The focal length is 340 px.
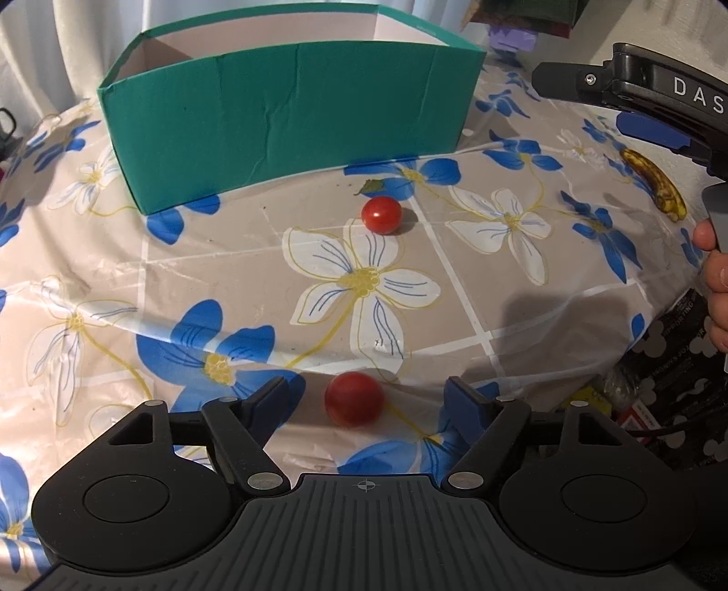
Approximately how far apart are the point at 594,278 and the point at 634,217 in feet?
0.57

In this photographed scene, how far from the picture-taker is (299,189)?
0.24m

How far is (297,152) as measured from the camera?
0.760 feet

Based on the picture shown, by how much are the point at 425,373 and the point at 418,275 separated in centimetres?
6.5

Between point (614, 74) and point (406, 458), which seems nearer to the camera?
point (614, 74)

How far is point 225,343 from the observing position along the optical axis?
17.1 centimetres

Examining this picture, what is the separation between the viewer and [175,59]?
262 millimetres

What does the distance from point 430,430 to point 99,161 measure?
1.225 ft

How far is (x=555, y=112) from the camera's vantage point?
1.461 feet

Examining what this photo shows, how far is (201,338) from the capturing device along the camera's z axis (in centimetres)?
17.0

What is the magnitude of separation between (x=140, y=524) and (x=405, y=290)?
18.2 centimetres

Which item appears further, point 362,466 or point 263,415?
point 362,466

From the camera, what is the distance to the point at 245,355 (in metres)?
0.17

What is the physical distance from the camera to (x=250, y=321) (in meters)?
0.18

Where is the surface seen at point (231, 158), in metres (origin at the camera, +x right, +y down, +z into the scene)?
(-0.093, -0.099, 0.211)

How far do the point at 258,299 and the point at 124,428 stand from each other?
122mm

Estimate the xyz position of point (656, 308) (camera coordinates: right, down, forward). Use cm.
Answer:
(27.1, 0.9, 22.9)

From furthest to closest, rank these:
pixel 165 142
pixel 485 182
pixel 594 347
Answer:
pixel 485 182
pixel 594 347
pixel 165 142

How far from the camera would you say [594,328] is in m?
0.21

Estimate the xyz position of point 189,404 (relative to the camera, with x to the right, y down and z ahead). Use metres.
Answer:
(-0.089, 0.053, 0.150)

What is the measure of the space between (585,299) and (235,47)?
1.410 feet

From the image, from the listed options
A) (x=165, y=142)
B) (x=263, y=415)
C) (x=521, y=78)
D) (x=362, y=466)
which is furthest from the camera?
(x=521, y=78)

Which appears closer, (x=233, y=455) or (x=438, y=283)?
(x=233, y=455)
